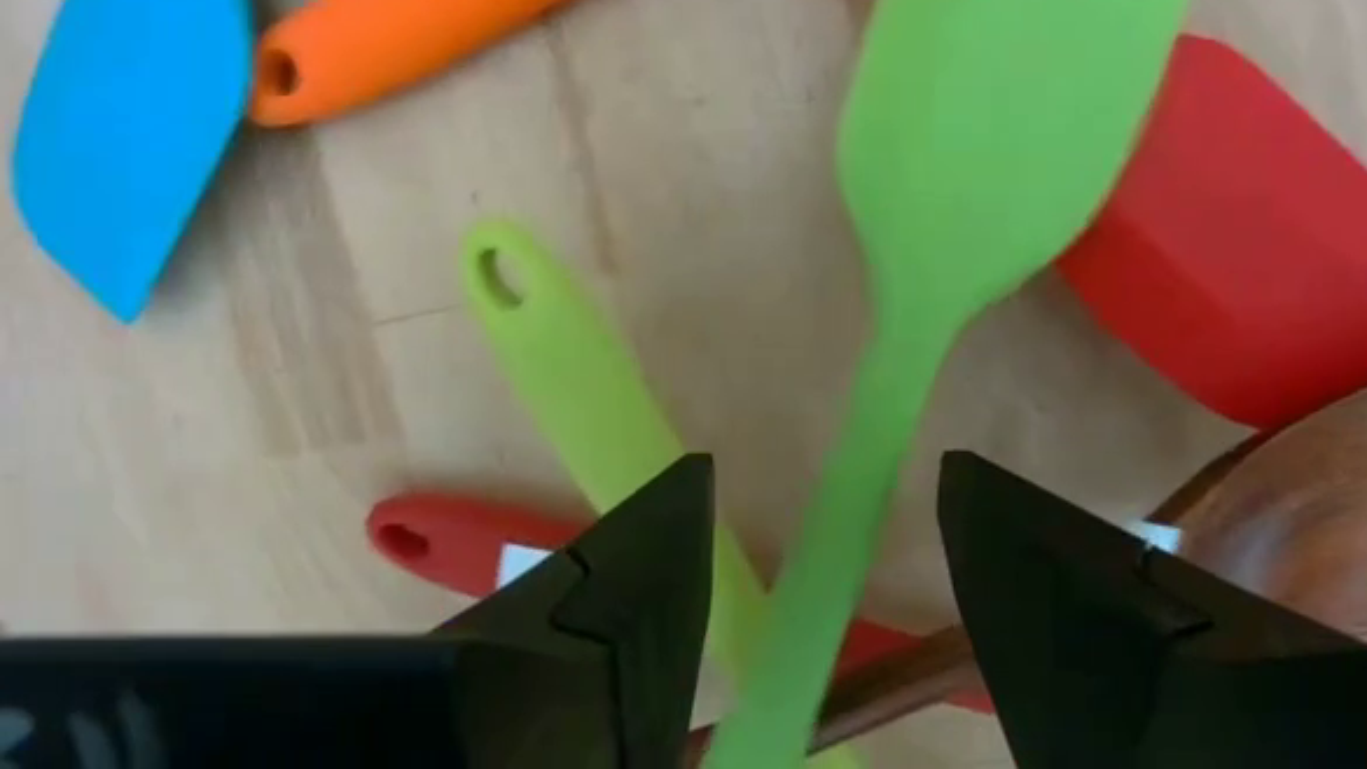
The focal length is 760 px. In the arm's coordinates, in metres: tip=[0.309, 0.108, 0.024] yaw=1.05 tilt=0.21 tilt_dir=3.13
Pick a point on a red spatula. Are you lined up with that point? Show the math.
Red spatula: at (1265, 232)
Spot straight below the gripper: (827, 473)
Gap right in the picture ≈ 0.066 m
Gap up in the picture ≈ 0.037 m
Picture right, in the arm's axes = (cos(yaw), sin(yaw)) = (cos(1.05), sin(1.05)) = (0.498, 0.867)
Picture up, in the arm's axes = (-sin(yaw), cos(yaw)) = (-0.867, 0.498)
Move = gap right × picture right + gap up × picture up = 0.066 × (0.498, 0.867) + 0.037 × (-0.867, 0.498) = (0.001, 0.076) m
Target = tip + move = (0.309, 0.108) + (0.001, 0.076) = (0.310, 0.184) m
Length of the move = √(0.001² + 0.076²) = 0.076 m
Lined up (within 0.02 m)? 0.076 ≥ 0.02, so no
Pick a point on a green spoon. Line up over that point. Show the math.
Green spoon: at (1005, 89)
Spot straight below the gripper: (827, 473)
Gap right in the picture ≈ 0.024 m
Gap up in the picture ≈ 0.055 m
Picture right, in the arm's axes = (cos(yaw), sin(yaw)) = (cos(1.05), sin(1.05)) = (0.498, 0.867)
Picture up, in the arm's axes = (-sin(yaw), cos(yaw)) = (-0.867, 0.498)
Move = gap right × picture right + gap up × picture up = 0.024 × (0.498, 0.867) + 0.055 × (-0.867, 0.498) = (-0.036, 0.048) m
Target = tip + move = (0.309, 0.108) + (-0.036, 0.048) = (0.273, 0.156) m
Length of the move = √((-0.036)² + 0.048²) = 0.060 m
Lined up before the move (within 0.02 m)? 0.060 ≥ 0.02, so no
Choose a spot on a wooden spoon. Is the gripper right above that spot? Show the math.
Wooden spoon: at (1333, 489)
Spot straight below the gripper: (827, 473)
Gap right in the picture ≈ 0.075 m
Gap up in the picture ≈ -0.001 m
Picture right, in the arm's axes = (cos(yaw), sin(yaw)) = (cos(1.05), sin(1.05)) = (0.498, 0.867)
Picture up, in the arm's axes = (-sin(yaw), cos(yaw)) = (-0.867, 0.498)
Move = gap right × picture right + gap up × picture up = 0.075 × (0.498, 0.867) + (-0.001) × (-0.867, 0.498) = (0.038, 0.065) m
Target = tip + move = (0.309, 0.108) + (0.038, 0.065) = (0.347, 0.173) m
Length of the move = √(0.038² + 0.065²) = 0.075 m
Lined up (within 0.02 m)? 0.075 ≥ 0.02, so no
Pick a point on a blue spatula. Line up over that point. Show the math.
Blue spatula: at (129, 118)
Spot straight below the gripper: (827, 473)
Gap right in the picture ≈ -0.124 m
Gap up in the picture ≈ 0.056 m
Picture right, in the arm's axes = (cos(yaw), sin(yaw)) = (cos(1.05), sin(1.05)) = (0.498, 0.867)
Picture up, in the arm's axes = (-sin(yaw), cos(yaw)) = (-0.867, 0.498)
Move = gap right × picture right + gap up × picture up = -0.124 × (0.498, 0.867) + 0.056 × (-0.867, 0.498) = (-0.110, -0.080) m
Target = tip + move = (0.309, 0.108) + (-0.110, -0.080) = (0.199, 0.028) m
Length of the move = √((-0.110)² + (-0.080)²) = 0.136 m
Lined up before the move (within 0.02 m)? 0.136 ≥ 0.02, so no
